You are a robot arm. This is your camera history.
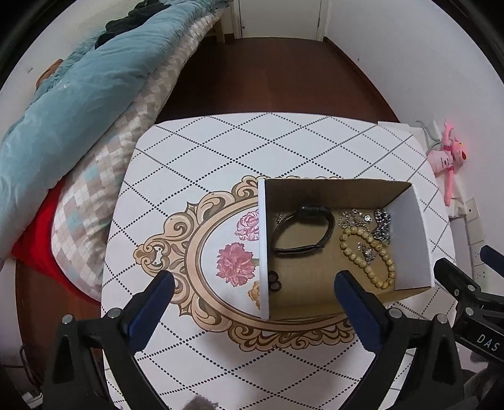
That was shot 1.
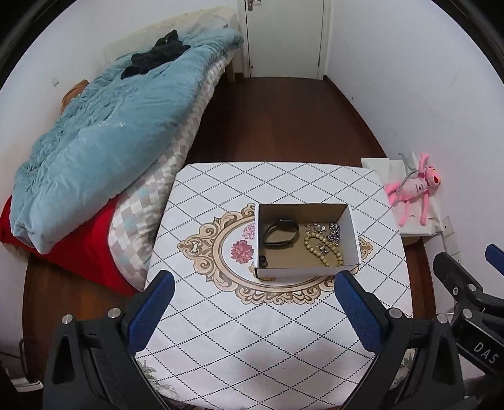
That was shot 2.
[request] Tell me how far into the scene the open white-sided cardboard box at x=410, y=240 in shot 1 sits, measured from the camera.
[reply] The distance between the lens and the open white-sided cardboard box at x=410, y=240 in shot 1 is 0.166 meters.
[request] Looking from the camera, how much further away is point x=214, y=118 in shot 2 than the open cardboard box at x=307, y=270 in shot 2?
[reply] The depth of point x=214, y=118 in shot 2 minus the depth of the open cardboard box at x=307, y=270 in shot 2 comes out to 1.129 meters.
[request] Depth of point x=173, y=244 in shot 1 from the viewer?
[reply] Looking through the camera, point x=173, y=244 in shot 1 is about 0.221 meters away.
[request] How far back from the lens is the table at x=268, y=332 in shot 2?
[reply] The z-distance from the camera to the table at x=268, y=332 in shot 2 is 0.285 meters.
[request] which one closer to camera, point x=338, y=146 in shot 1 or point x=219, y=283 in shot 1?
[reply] In the comparison between point x=338, y=146 in shot 1 and point x=219, y=283 in shot 1, the closer to the camera is point x=219, y=283 in shot 1.
